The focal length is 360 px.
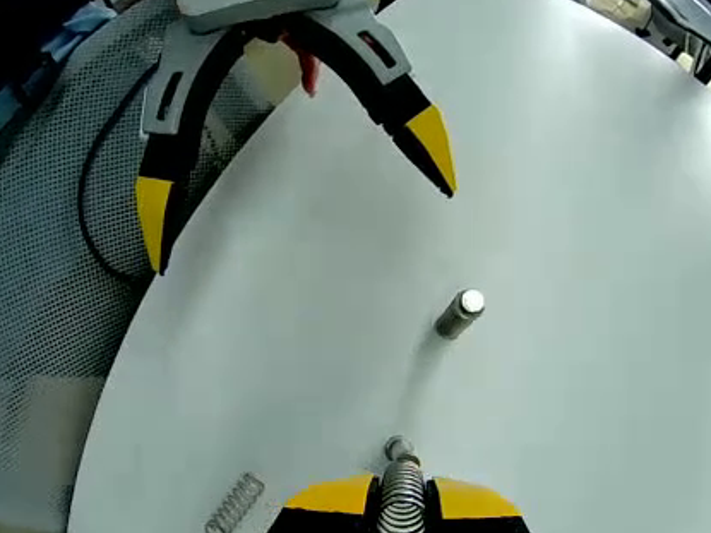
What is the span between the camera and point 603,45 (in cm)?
36.2

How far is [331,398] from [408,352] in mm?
56

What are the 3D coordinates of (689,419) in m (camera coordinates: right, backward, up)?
(0.271, -0.181, -0.118)

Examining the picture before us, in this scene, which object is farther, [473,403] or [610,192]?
[610,192]

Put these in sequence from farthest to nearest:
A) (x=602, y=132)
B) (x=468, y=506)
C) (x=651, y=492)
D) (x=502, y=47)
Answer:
1. (x=502, y=47)
2. (x=602, y=132)
3. (x=651, y=492)
4. (x=468, y=506)

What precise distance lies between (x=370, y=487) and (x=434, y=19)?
0.461 m

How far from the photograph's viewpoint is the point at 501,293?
230mm

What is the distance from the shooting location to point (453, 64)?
0.322 meters

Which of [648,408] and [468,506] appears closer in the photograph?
[468,506]

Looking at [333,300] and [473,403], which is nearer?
[473,403]

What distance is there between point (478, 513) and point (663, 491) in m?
0.250

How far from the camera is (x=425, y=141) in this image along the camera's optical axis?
0.176 m

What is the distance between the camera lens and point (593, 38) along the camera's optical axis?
367mm

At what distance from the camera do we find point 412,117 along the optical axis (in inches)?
6.79

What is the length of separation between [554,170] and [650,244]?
0.110 m

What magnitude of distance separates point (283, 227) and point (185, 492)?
197 millimetres

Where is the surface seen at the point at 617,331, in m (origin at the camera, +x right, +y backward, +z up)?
(0.193, -0.214, -0.044)

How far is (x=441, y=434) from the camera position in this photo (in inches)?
7.79

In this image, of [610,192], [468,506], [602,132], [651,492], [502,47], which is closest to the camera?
[468,506]

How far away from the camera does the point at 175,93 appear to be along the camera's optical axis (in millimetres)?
150

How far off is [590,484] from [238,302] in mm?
273

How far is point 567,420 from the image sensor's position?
0.194 m

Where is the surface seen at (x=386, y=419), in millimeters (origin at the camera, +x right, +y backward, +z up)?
(17, -203, -91)
